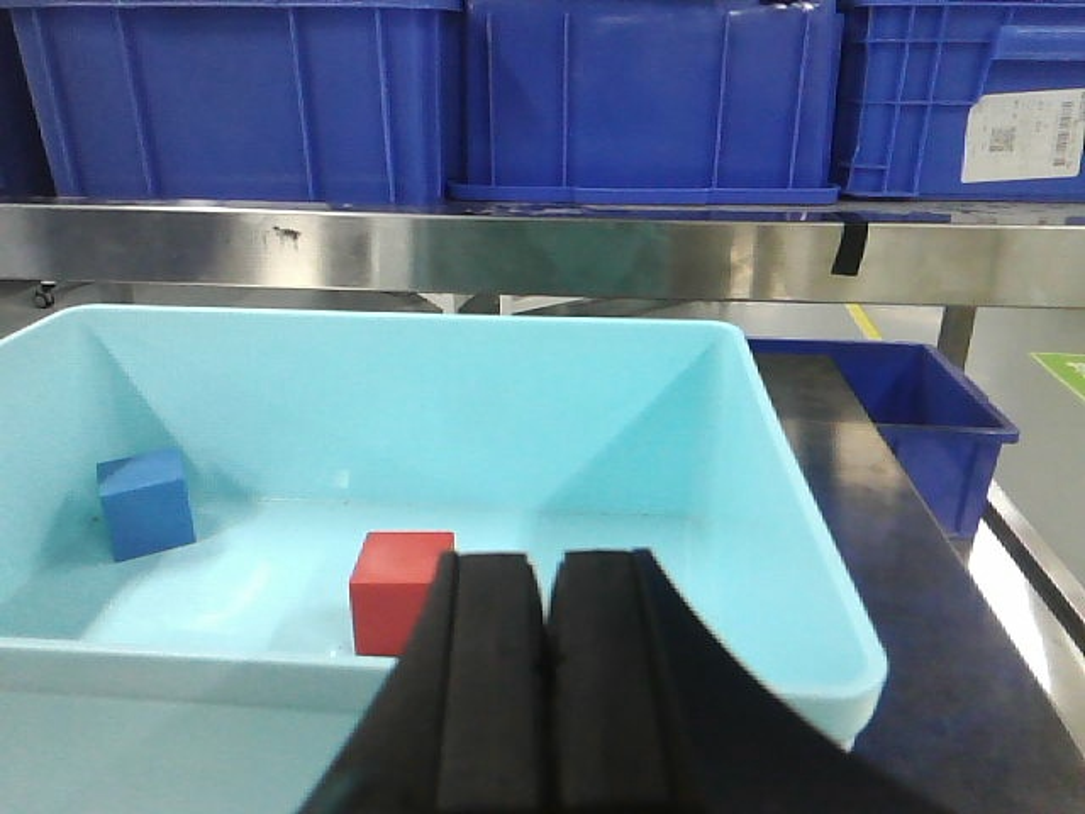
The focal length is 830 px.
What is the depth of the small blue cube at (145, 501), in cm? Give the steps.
True span ~ 4.6 cm
Opposite edges: (136, 455), (156, 552)
Span in pixels = sqrt((156 - 136)**2 + (552 - 455)**2) = 99 px
Distance from the camera = focal length * true span / span in pixels = 830 * 4.6 / 99 = 38.6 cm
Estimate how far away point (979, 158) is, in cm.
74.2
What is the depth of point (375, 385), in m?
0.403
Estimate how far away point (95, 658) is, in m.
0.185
